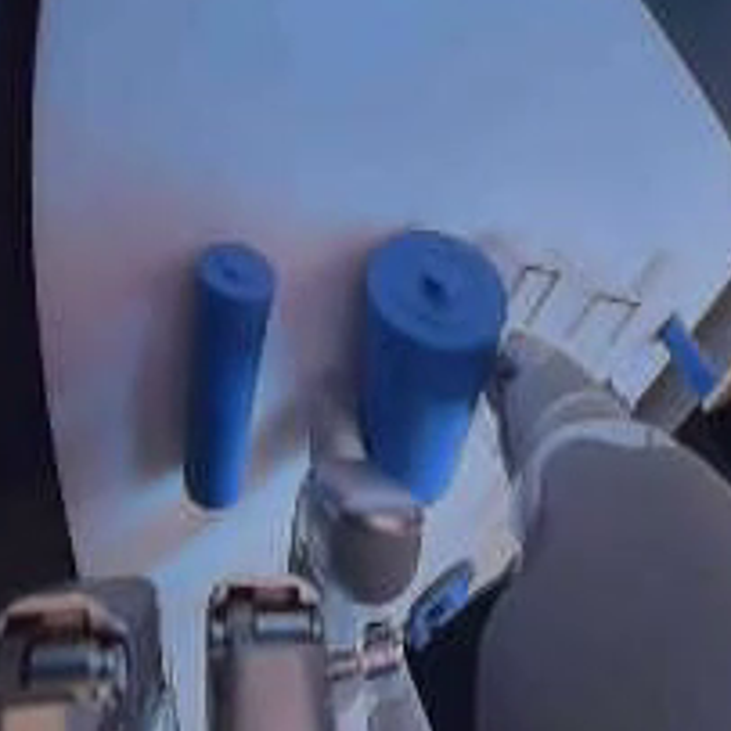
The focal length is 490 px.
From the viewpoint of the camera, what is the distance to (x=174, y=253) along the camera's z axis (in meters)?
0.089

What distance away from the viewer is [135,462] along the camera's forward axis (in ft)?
0.362

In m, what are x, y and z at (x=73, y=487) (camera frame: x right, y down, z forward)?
(-0.068, 0.018, 0.102)

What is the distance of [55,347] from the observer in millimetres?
84

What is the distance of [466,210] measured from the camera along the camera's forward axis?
0.404ft

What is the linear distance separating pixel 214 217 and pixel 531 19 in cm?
7.2

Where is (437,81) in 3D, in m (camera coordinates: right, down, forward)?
(0.013, -0.047, 0.096)

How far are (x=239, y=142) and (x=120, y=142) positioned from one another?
2.0cm

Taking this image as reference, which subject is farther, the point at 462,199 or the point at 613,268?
the point at 613,268

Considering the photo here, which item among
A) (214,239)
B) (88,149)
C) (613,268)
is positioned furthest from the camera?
(613,268)

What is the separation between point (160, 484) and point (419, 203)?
0.276ft

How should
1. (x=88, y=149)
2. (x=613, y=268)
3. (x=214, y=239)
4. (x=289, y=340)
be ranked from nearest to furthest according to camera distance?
(x=88, y=149) → (x=214, y=239) → (x=289, y=340) → (x=613, y=268)

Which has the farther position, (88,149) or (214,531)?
(214,531)

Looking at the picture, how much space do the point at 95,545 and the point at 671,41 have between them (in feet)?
0.626

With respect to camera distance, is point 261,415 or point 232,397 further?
point 261,415

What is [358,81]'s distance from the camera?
8.8cm

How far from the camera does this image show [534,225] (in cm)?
14.0

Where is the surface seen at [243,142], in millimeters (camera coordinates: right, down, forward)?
(-22, -32, 84)

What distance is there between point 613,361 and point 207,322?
0.688 feet

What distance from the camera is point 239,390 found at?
0.094 meters

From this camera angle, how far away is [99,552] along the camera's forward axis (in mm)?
117

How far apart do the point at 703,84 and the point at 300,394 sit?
15.4cm

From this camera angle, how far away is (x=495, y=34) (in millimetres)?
94
